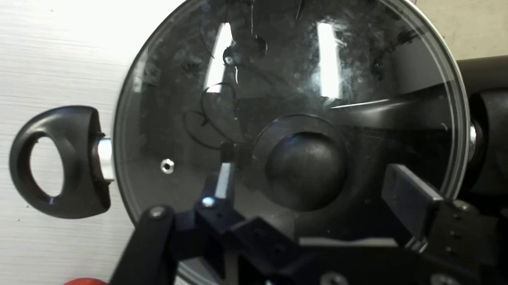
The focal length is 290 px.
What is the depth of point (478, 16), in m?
1.208
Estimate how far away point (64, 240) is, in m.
0.327
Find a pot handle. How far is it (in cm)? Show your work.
Location: (77, 170)
Edge pixels: (49, 110), (66, 218)
Size in pixels = sqrt((66 - 49)^2 + (218 - 110)^2) = 109 px
True size: about 7.8 cm
Depth = focal length * true size / size in pixels = 290 * 7.8 / 109 = 20.8 cm
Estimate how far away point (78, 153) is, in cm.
20.6
